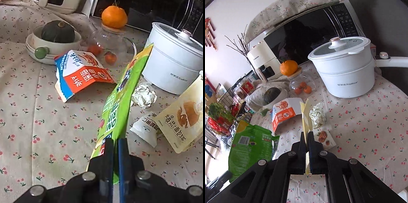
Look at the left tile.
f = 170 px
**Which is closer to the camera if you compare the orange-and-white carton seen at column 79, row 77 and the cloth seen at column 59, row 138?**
The cloth

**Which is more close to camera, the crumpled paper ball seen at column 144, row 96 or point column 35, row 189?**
Point column 35, row 189

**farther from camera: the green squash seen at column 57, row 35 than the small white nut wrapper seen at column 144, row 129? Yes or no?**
Yes

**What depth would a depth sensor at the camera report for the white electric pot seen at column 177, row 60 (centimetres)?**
43.6 cm

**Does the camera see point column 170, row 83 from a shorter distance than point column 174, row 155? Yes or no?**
No

